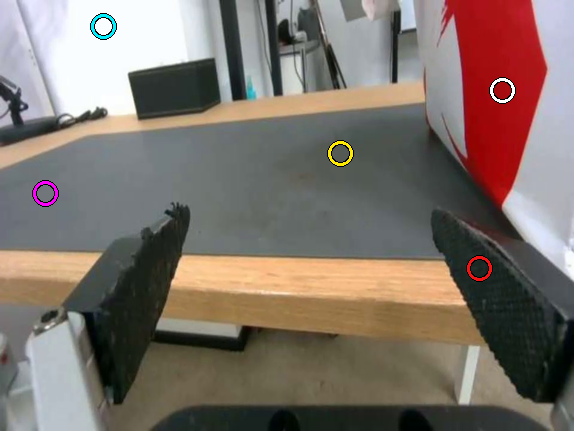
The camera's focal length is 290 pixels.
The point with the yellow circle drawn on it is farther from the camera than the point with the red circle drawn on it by 29 cm.
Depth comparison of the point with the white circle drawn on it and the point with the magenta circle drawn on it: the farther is the point with the magenta circle drawn on it.
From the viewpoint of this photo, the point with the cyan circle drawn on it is 89 cm away.
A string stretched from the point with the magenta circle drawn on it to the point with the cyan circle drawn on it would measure 66 cm.
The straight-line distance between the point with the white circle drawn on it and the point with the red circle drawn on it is 13 cm.
